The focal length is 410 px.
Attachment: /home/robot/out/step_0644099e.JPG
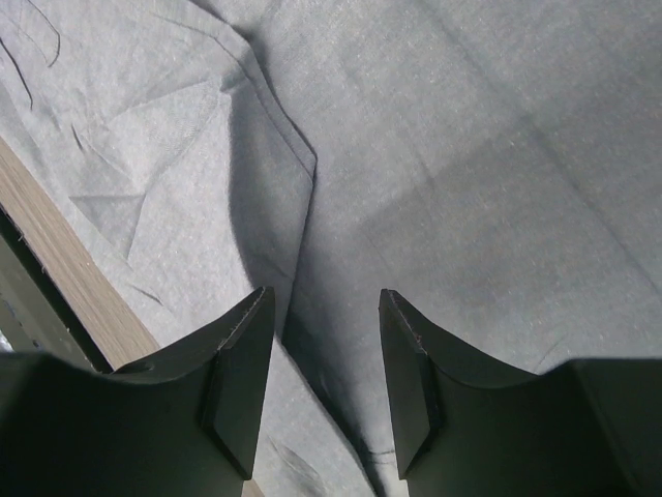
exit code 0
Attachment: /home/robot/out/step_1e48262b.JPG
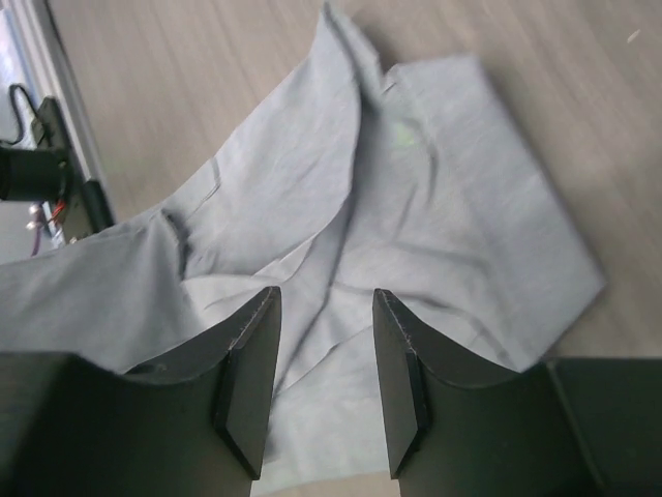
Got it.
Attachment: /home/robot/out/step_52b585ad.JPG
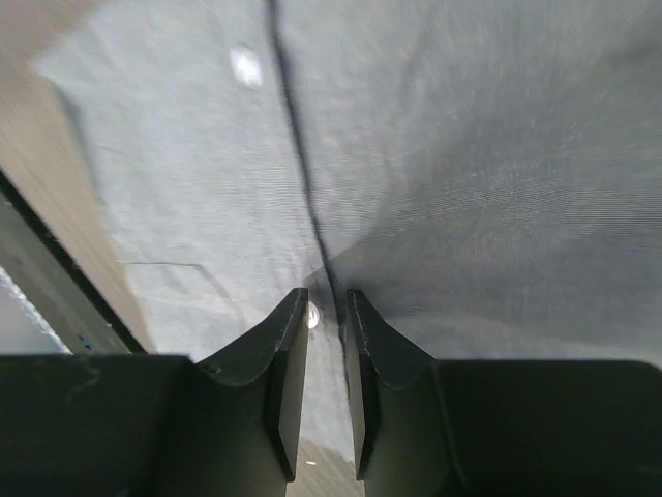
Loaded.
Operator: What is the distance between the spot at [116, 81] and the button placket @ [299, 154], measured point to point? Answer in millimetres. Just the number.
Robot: 109
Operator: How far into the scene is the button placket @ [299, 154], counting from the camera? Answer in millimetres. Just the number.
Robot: 159
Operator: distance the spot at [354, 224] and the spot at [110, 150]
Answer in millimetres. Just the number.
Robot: 150
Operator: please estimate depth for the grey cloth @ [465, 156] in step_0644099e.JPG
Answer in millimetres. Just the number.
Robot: 162
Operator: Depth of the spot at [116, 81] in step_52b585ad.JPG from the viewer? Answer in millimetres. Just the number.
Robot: 195
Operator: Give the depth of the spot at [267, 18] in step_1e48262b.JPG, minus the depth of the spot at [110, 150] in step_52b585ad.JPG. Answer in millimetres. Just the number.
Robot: 77
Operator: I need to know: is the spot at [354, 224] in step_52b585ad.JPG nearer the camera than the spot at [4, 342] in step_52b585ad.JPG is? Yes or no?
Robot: Yes.
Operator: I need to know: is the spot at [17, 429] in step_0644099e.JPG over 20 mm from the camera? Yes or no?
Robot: Yes.
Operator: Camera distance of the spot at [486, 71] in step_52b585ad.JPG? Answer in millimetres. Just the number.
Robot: 118
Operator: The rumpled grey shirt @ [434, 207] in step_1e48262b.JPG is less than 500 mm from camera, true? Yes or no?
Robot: Yes.
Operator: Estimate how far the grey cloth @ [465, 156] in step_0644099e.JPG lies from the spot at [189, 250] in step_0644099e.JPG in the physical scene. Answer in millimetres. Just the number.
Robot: 162
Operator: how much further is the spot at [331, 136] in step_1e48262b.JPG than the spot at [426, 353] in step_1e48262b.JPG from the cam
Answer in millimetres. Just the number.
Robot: 184
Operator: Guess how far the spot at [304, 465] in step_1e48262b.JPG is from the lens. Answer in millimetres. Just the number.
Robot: 312
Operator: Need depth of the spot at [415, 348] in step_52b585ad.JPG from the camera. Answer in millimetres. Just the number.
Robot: 89
